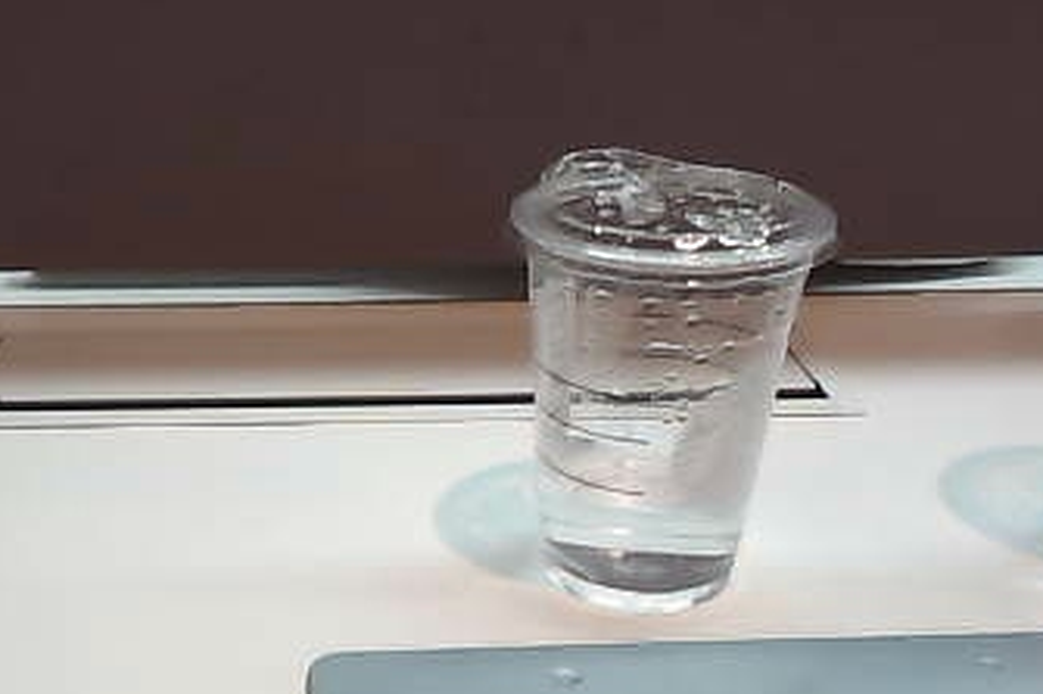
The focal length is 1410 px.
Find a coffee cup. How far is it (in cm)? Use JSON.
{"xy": [664, 387], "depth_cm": 41.4}
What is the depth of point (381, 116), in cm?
67.8
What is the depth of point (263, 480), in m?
0.542
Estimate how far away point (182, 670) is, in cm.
42.6
